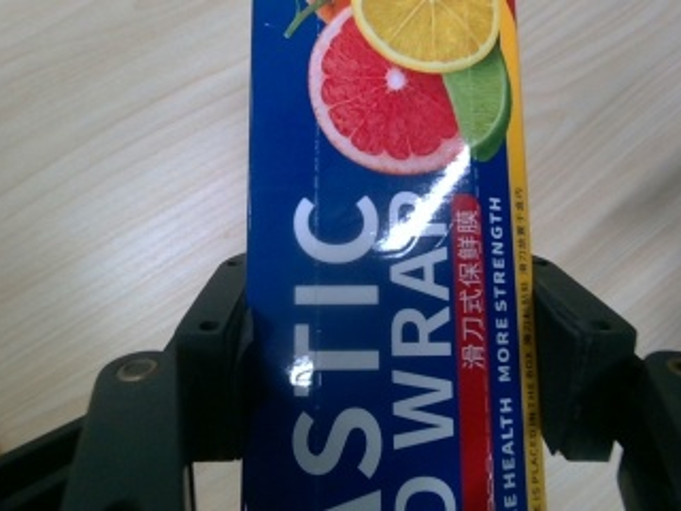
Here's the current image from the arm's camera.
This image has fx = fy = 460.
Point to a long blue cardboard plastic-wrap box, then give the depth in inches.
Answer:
x=379, y=265, 3.3in
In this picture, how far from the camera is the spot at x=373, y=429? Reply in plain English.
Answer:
The camera is 3.1in from the spot at x=373, y=429.
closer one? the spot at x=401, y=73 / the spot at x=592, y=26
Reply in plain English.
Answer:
The spot at x=401, y=73 is in front.
